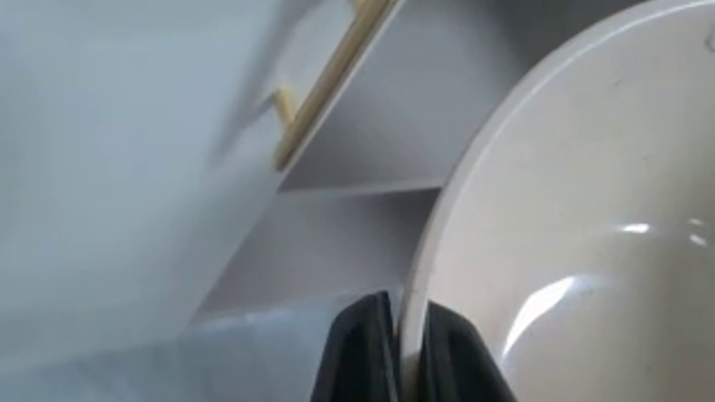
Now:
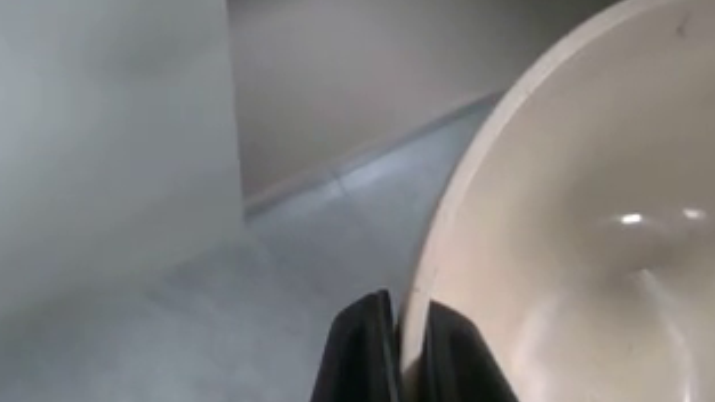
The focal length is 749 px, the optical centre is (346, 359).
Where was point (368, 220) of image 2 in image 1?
[260, 351]
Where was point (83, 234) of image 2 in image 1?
[87, 321]
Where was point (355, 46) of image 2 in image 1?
[290, 233]
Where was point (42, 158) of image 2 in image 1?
[106, 281]
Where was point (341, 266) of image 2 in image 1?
[231, 379]
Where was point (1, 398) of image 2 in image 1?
out of view
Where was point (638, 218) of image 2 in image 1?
out of view
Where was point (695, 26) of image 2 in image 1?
moved
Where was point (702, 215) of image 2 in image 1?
out of view
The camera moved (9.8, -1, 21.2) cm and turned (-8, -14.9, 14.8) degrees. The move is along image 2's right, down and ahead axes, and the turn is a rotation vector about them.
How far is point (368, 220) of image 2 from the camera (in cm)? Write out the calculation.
In image 1: (260, 351)
Lens distortion: small
Corrected for the turn = (260, 351) rotated by (8, 14.9, -14.8) degrees = (441, 243)
Parallax in x = 441 - 368 = 73 px
Pixels from centre = 441 - 346 = 95 px
Depth = (focal length * move right - pixels from centre * move ahead) / parallax = (749 * 9.8 - 95 * 21.2) / 73 = (7340.2 - 2014) / 73 = 5326.2 / 73 = 73.0 cm
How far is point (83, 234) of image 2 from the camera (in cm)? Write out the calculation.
In image 1: (87, 321)
Lens distortion: small
Corrected for the turn = (87, 321) rotated by (8, 14.9, -14.8) degrees = (274, 261)
Parallax in x = 274 - 83 = 191 px
Pixels from centre = 274 - 346 = -72 px
Depth = (focal length * move right - pixels from centre * move ahead) / parallax = (749 * 9.8 - (-72) * 21.2) / 191 = (7340.2 - (-1526.4)) / 191 = 8866.6 / 191 = 46.4 cm
